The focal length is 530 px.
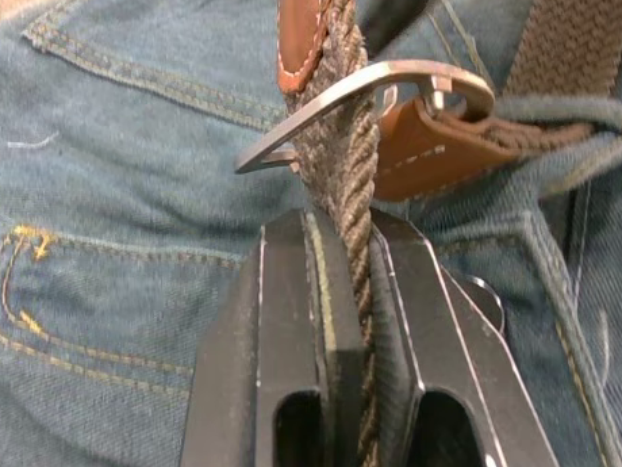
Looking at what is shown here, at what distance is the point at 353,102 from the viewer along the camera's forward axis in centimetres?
8.2

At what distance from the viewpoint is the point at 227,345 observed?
6.2 centimetres

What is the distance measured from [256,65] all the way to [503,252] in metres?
0.109

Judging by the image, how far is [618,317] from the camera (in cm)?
11.0

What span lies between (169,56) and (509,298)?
14.2cm

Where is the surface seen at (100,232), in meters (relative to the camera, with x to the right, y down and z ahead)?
(-0.056, 0.000, 0.140)

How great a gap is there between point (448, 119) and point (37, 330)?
0.330ft

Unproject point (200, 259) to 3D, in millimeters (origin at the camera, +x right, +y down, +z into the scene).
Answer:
(-28, 6, 134)

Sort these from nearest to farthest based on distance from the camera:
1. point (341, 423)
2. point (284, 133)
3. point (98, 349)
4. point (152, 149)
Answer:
1. point (341, 423)
2. point (284, 133)
3. point (98, 349)
4. point (152, 149)

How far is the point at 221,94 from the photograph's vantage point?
0.173 metres

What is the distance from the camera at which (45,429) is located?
0.115 metres

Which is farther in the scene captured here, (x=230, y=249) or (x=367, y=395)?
(x=230, y=249)

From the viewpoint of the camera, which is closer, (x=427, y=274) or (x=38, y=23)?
(x=427, y=274)

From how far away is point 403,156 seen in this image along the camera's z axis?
0.325 ft

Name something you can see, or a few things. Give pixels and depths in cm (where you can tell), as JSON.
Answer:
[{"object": "buckle", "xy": [372, 98], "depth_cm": 8.2}, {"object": "braided belt", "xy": [580, 3]}]

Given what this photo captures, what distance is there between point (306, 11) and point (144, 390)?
0.085 metres

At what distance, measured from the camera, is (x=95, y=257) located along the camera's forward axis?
0.133 metres

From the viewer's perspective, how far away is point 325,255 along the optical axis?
7.0cm
